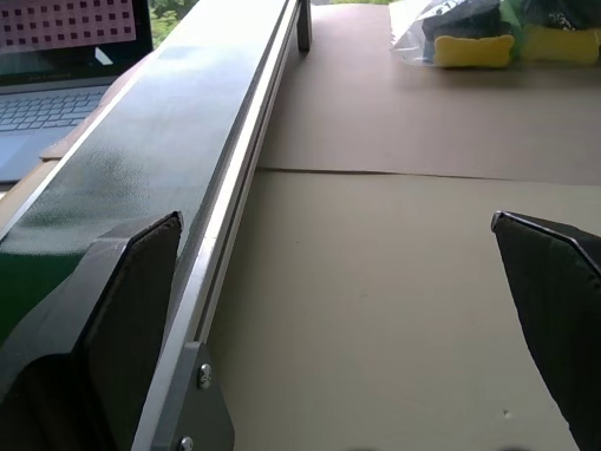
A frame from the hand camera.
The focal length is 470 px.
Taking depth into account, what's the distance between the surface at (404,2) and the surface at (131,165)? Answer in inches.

14.8 in.

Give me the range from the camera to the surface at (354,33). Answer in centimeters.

50.4 cm.

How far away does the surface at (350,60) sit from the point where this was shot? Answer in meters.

0.447 m.

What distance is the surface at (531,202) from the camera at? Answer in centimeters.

26.1 cm.

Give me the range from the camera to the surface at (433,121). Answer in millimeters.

341 mm.

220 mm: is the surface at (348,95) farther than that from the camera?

Yep.

